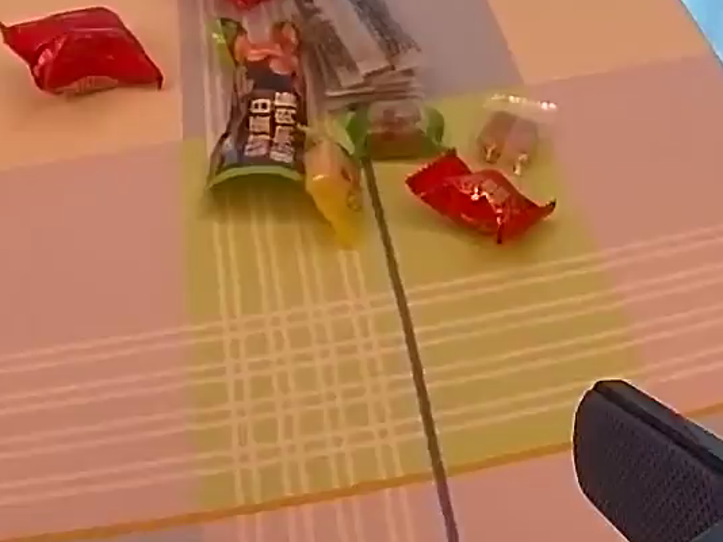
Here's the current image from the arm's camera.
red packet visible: Yes
